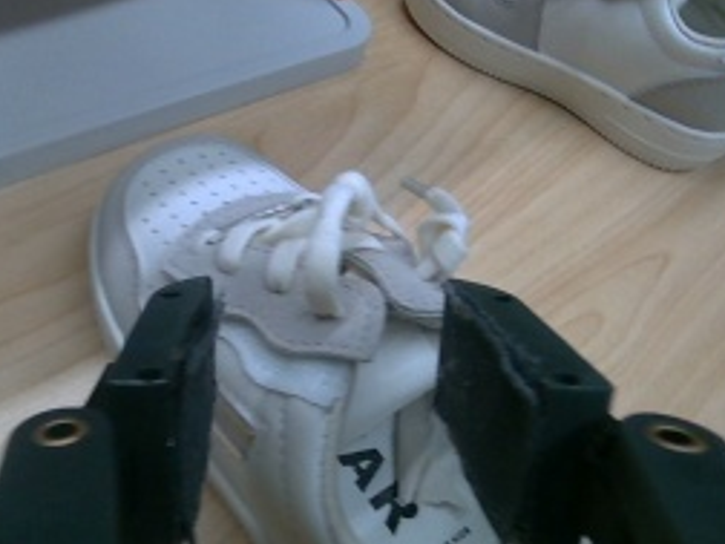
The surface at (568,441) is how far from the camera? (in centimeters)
7.7 centimeters.
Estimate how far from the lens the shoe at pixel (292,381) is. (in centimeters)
10.4 centimeters.
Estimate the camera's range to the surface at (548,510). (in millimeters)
79 millimeters.
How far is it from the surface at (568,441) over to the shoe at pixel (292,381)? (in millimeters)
45 millimeters.
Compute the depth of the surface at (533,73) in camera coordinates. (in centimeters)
29.1 centimeters.
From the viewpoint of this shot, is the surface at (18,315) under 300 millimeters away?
Yes.
